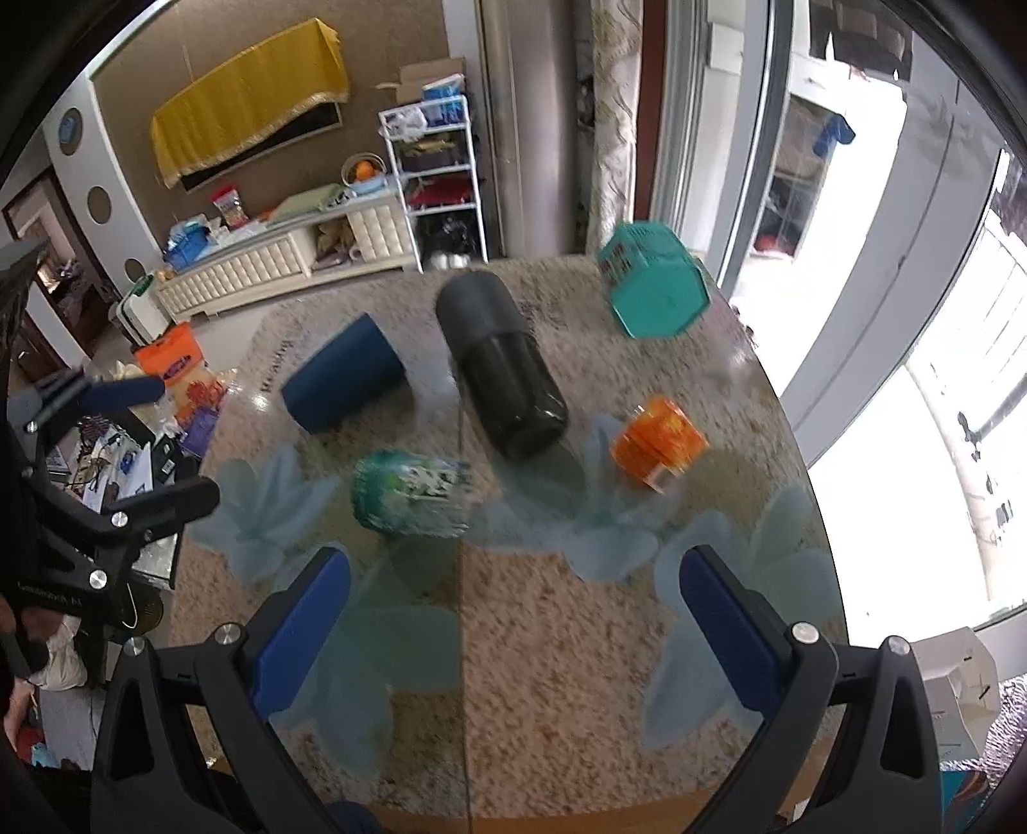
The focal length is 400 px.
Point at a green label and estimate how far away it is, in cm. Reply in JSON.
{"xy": [411, 493], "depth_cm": 25.5}
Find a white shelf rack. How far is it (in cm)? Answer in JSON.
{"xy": [437, 187], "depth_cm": 147.8}
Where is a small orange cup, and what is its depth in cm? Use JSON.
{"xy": [658, 443], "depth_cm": 26.4}
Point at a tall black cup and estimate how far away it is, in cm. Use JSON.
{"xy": [501, 366], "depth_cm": 30.0}
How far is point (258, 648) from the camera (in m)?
0.061
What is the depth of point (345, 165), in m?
1.370
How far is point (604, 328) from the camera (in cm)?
40.8
